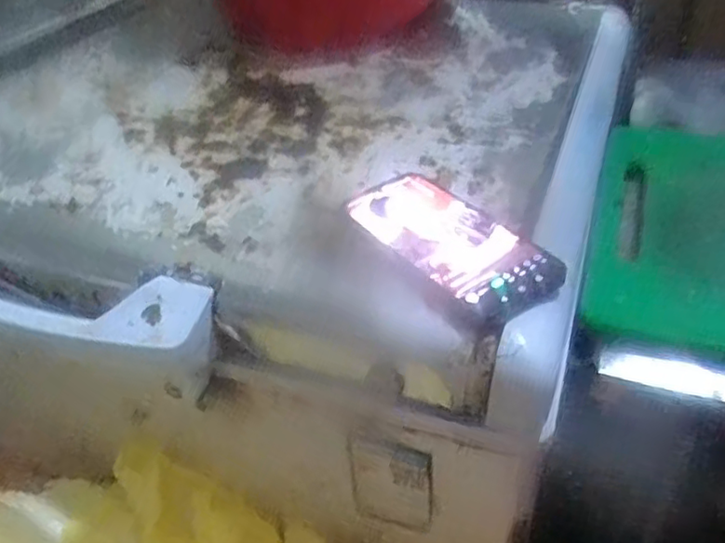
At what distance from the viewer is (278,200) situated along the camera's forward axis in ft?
1.63

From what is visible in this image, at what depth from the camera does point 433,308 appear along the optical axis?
38.7 cm

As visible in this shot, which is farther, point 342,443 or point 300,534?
point 300,534

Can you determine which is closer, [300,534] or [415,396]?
[415,396]

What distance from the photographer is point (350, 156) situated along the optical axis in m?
0.54

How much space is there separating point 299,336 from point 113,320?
0.13m

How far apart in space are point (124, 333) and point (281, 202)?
0.505 ft

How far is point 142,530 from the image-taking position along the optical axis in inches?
22.32

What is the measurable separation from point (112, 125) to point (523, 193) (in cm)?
39.3

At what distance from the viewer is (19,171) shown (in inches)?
21.82

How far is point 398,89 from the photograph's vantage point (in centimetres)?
61.8

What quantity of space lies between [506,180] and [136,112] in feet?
1.24

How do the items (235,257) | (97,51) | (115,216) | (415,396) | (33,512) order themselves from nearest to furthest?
1. (415,396)
2. (235,257)
3. (115,216)
4. (33,512)
5. (97,51)

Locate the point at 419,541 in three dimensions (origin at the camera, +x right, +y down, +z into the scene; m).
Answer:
(0.047, 0.224, 0.529)

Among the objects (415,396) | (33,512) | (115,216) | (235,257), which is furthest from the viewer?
(33,512)

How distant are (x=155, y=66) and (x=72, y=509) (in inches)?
18.43

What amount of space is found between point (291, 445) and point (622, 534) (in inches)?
10.83

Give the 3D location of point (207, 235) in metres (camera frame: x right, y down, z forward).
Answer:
(-0.113, -0.026, 0.466)

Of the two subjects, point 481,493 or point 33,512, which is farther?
point 33,512

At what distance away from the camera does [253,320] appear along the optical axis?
0.43 m

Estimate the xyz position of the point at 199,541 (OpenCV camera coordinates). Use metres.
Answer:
(-0.142, 0.236, 0.559)

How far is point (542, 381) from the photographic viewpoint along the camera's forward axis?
377 millimetres

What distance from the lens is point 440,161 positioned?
529mm
